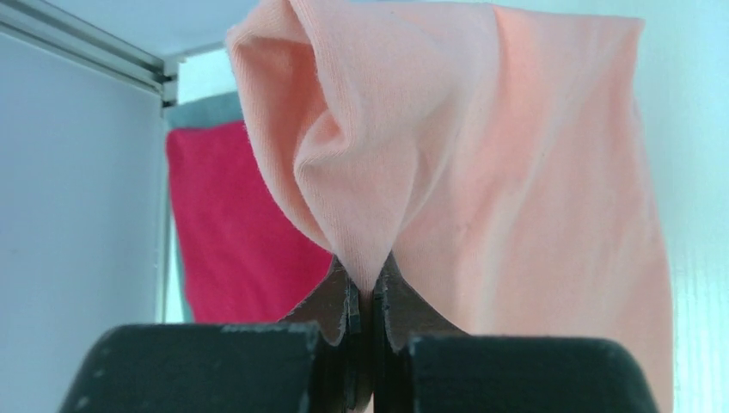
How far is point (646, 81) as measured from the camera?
232mm

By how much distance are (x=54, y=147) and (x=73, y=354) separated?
0.203 metres

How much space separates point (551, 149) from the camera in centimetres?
20.4

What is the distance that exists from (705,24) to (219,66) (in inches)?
15.72

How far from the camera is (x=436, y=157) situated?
13.0cm

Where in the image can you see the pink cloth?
[481, 146]

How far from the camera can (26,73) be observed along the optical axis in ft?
1.106

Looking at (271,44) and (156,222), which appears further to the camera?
(156,222)

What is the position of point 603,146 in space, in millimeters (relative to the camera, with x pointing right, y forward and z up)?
(133, 211, 36)

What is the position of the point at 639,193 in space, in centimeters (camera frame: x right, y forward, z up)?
(15.3, 21.0, 1.0)

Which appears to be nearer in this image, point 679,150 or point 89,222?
point 679,150

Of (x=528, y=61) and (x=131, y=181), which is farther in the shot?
(x=131, y=181)

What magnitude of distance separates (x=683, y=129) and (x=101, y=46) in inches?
20.17

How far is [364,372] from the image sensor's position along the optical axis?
79mm

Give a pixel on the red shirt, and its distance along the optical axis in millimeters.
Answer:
(232,224), 279 millimeters

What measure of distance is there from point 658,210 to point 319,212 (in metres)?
0.213

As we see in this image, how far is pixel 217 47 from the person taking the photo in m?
0.397

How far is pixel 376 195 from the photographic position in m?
0.114

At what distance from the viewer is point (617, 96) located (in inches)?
8.34
